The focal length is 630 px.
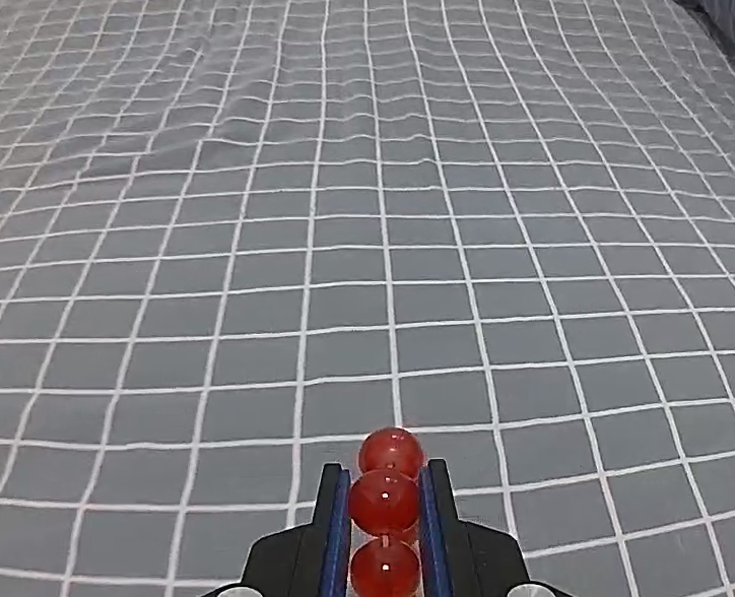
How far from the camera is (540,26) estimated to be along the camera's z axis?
715 millimetres

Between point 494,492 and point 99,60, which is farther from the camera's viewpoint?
point 99,60

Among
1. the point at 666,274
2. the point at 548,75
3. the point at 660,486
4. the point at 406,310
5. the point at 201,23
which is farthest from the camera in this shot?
the point at 201,23

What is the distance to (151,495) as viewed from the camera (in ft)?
0.88

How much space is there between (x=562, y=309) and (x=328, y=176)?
21.0 cm

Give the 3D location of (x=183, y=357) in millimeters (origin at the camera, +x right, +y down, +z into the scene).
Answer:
(-102, 32, 335)

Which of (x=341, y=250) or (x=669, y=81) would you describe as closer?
(x=341, y=250)

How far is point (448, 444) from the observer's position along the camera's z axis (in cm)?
29.6

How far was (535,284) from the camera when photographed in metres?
0.39

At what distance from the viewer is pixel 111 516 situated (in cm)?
25.9

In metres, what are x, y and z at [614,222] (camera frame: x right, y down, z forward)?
(0.187, -0.059, 0.448)

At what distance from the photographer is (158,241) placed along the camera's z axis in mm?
414

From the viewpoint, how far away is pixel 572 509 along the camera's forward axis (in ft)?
0.88

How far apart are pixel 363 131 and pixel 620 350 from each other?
29.7 centimetres

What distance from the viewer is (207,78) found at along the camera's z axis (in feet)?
1.98

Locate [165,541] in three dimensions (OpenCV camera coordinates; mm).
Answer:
(-90, 106, 251)

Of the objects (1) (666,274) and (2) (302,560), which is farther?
(1) (666,274)

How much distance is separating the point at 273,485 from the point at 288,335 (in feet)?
0.32

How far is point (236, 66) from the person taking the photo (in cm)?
62.4

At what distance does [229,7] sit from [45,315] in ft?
1.76

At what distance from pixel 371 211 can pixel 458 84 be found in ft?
0.80

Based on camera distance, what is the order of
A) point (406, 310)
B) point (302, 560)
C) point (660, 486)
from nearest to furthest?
point (302, 560), point (660, 486), point (406, 310)

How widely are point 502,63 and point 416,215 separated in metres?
0.31
